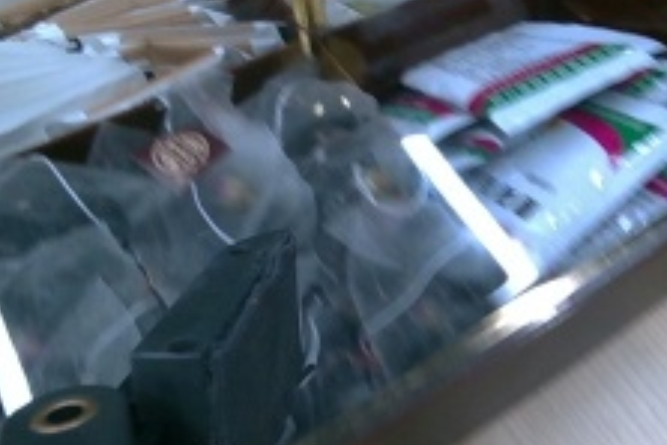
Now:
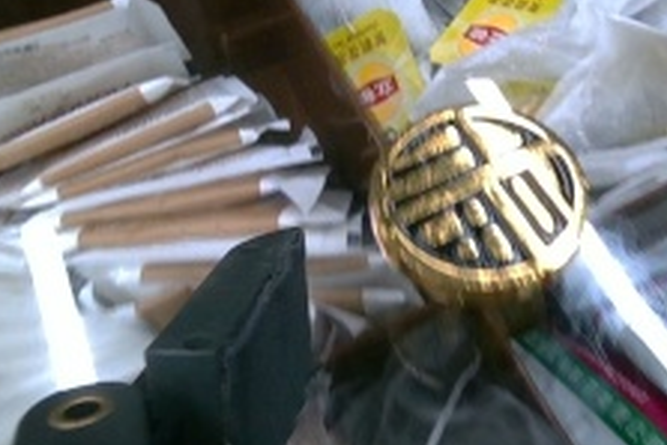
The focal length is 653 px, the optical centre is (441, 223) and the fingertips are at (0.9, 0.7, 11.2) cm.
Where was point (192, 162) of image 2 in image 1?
[145, 5]
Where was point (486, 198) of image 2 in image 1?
out of view
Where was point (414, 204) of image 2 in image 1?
out of view
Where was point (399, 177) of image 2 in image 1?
out of view
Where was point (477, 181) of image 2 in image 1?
out of view
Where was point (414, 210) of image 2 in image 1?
out of view
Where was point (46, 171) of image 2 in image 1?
[48, 18]
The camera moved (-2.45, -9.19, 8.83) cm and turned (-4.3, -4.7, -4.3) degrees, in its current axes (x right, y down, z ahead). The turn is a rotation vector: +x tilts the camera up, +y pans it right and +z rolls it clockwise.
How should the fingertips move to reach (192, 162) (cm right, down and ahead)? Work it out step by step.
In image 1: (145, 5)
Lens distortion: small
With the camera's turn undone = (145, 5) rotated by (4.3, 4.7, 4.3) degrees = (219, -63)
Disparity in y = -63 - 162 = -225 px
Pixels from centre = -63 - 223 = -286 px
Depth = (focal length × move down - pixels from centre × move ahead) / disparity = (653 × (-9.19) - (-286) × 8.83) / (-225) = (-6001.07 - (-2525.38)) / (-225) = -3475.69 / (-225) = 15.4 cm
Right of the camera = (x - centre x) × depth / focal length = (192 - 441) × 15.4 / 653 = -5.9 cm
Down from the camera = (y - centre y) × depth / focal length = (162 - 223) × 15.4 / 653 = -1.4 cm
From the fingertips = (right, down, depth) - fingertips = (-5.9, -1.4, 15.4) - (0.9, 0.7, 11.2) = (-6.8, -2.1, 4.2) cm
Is that point where the fingertips would close? no
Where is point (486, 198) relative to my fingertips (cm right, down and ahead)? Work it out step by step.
In image 1: out of view, so can't triangulate
Estimated depth ≈ 9.6 cm
Right of the camera = (x - centre x) × depth / focal length = (486 - 441) × 9.6 / 653 = 0.7 cm
Down from the camera = (y - centre y) × depth / focal length = (198 - 223) × 9.6 / 653 = -0.4 cm
From the fingertips = (right, down, depth) - fingertips = (0.7, -0.4, 9.6) - (0.9, 0.7, 11.2) = (-0.2, -1.1, -1.6) cm
Is that point where the fingertips would close? maybe
